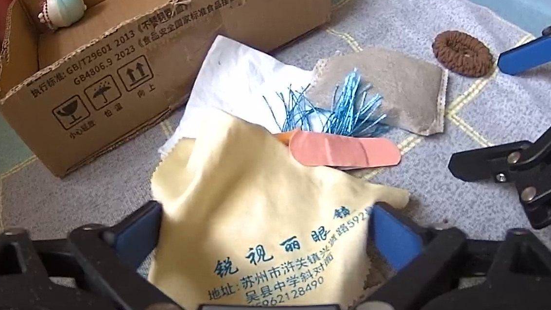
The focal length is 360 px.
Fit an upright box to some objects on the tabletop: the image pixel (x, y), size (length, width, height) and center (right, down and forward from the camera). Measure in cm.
- gray fabric pouch: [412, 91], [9.0, 5.4, 2.2], [6.6, -3.9, 21.8] cm

